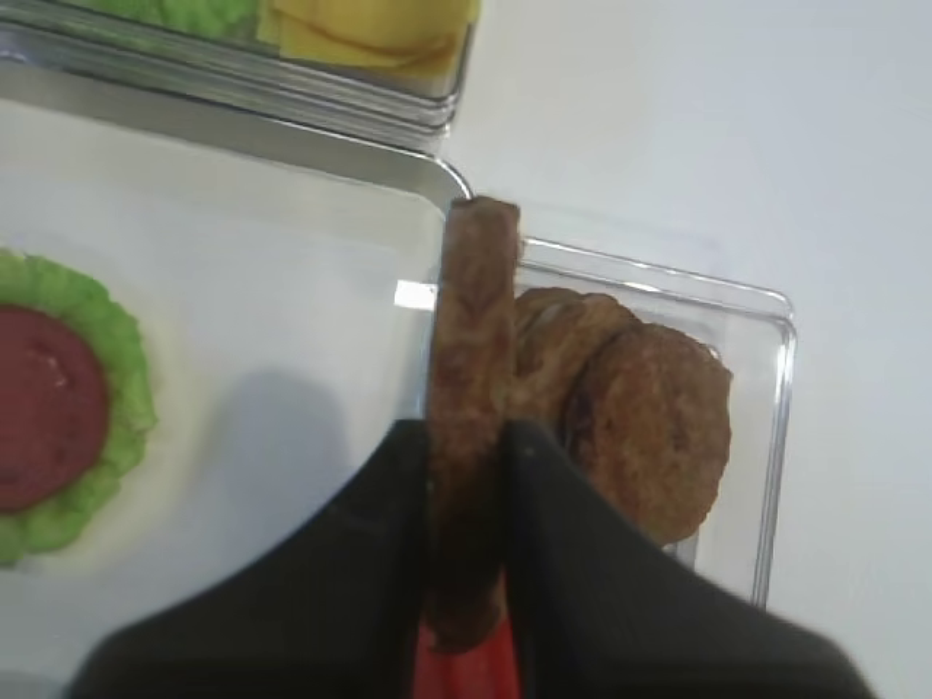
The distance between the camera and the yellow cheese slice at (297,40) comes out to 28.2cm.
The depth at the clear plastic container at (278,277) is 31.0cm.
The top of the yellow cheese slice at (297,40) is 4.8cm above the tabletop.
